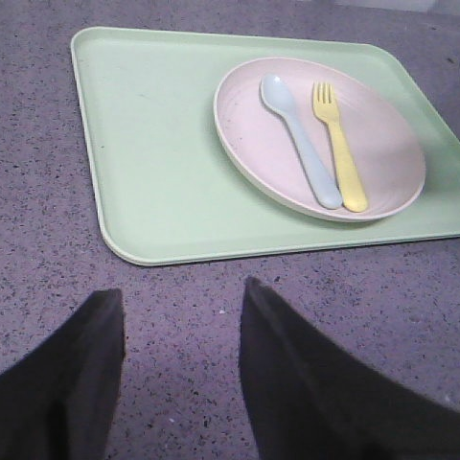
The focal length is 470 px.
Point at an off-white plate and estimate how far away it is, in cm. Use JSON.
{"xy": [384, 146], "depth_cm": 45.2}
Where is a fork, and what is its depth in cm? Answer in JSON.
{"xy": [325, 98], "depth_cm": 47.7}
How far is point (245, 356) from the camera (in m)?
0.111
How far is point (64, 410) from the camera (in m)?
0.073
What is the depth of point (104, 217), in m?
0.341
